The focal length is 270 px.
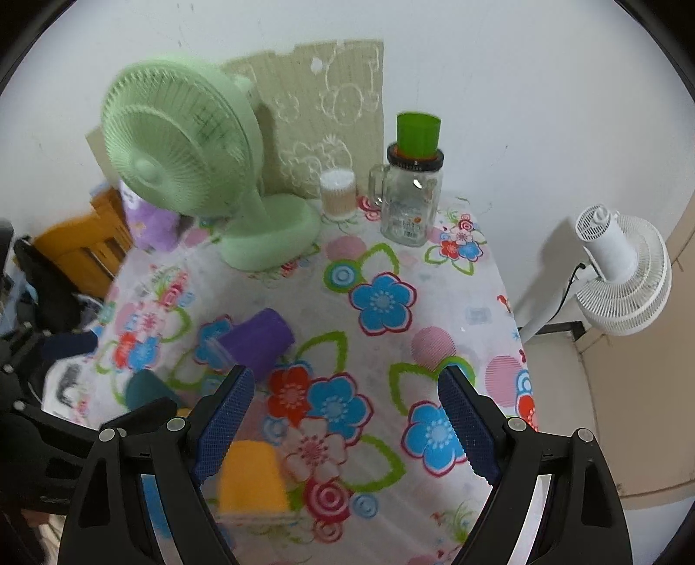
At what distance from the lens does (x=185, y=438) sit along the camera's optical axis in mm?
64

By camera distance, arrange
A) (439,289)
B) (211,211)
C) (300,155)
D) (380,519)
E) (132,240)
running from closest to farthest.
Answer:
(380,519) < (211,211) < (439,289) < (300,155) < (132,240)

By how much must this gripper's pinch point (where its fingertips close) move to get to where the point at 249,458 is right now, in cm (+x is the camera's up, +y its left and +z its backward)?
(-10.4, 8.4, -6.3)

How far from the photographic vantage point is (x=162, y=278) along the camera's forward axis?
390 mm

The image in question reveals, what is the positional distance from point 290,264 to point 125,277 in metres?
0.37

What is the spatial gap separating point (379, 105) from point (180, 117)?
298 mm

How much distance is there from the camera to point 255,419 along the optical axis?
25.9cm

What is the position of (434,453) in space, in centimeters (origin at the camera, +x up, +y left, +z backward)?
(-15.8, -9.0, -22.6)

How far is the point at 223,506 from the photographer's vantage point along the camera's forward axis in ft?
0.50

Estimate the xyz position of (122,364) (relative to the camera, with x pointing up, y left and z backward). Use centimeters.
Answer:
(-10.5, 34.9, -30.0)

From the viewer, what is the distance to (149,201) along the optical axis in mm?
244

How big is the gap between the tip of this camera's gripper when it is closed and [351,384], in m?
0.16

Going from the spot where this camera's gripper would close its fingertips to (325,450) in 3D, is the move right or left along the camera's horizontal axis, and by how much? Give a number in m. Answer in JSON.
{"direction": "left", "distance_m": 0.021}

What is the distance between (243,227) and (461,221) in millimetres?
363

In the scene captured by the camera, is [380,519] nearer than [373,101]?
Yes

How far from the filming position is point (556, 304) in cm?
49.1

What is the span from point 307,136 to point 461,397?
0.42 m

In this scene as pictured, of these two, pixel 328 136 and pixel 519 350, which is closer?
pixel 519 350

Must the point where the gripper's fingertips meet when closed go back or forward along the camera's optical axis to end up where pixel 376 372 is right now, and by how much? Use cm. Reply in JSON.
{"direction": "forward", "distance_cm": 15.3}

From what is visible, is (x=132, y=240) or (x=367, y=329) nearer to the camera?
(x=367, y=329)

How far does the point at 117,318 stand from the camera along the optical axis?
1.149 feet

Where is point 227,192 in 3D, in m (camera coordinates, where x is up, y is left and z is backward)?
(0.105, 0.118, -0.234)

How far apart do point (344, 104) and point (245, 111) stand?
0.23 meters

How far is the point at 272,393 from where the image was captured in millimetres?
276

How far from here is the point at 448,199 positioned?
1.469 feet

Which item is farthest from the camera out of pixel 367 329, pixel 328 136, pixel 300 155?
pixel 300 155

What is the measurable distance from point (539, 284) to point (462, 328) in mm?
599
